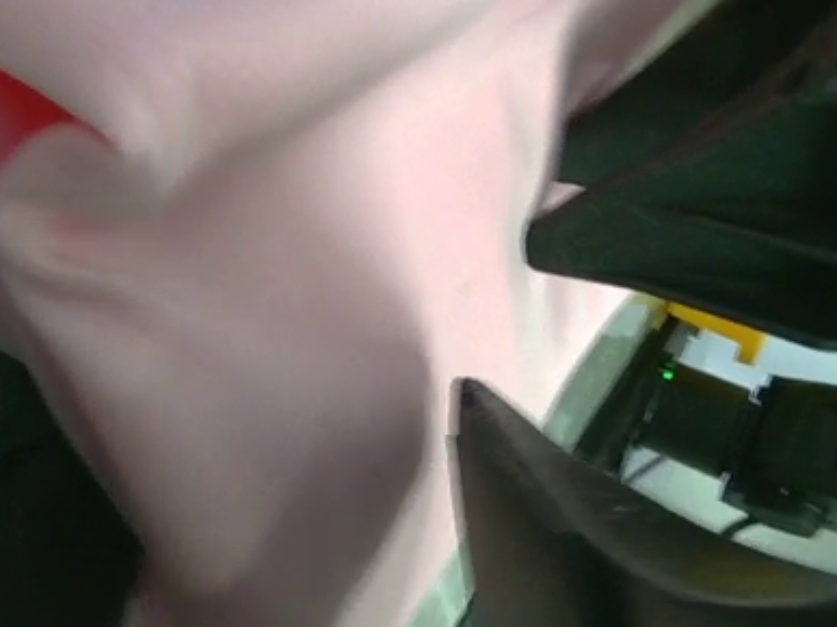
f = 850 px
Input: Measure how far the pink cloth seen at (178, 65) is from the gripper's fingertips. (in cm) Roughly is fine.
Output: 9 cm
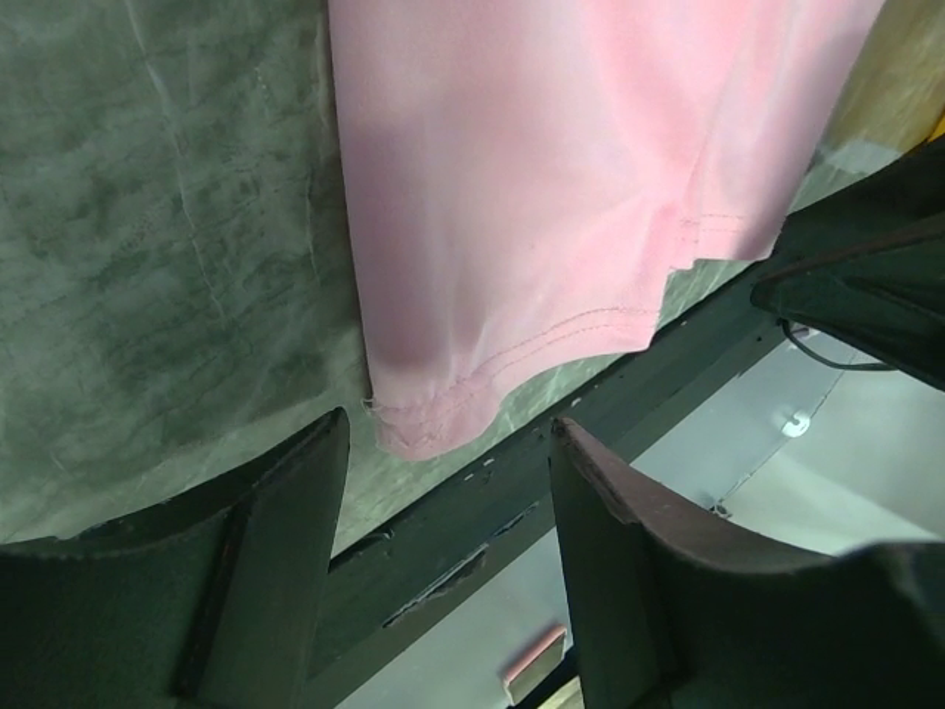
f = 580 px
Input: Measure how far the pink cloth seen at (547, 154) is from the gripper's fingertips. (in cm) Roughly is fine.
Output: 8 cm
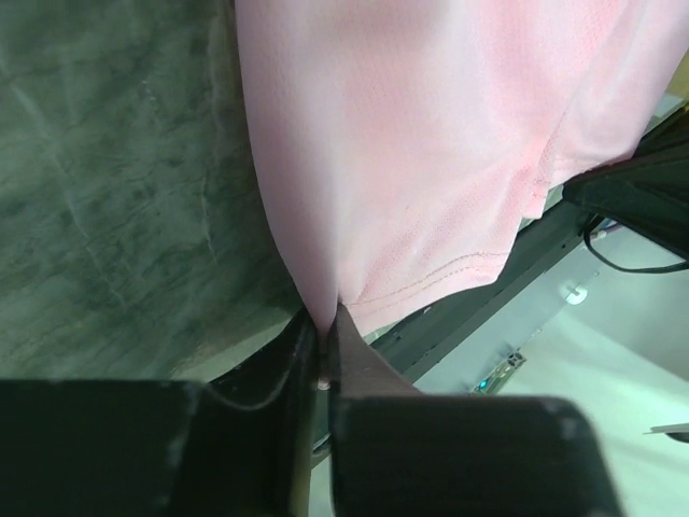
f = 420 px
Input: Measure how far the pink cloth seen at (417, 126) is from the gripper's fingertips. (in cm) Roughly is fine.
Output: 7 cm
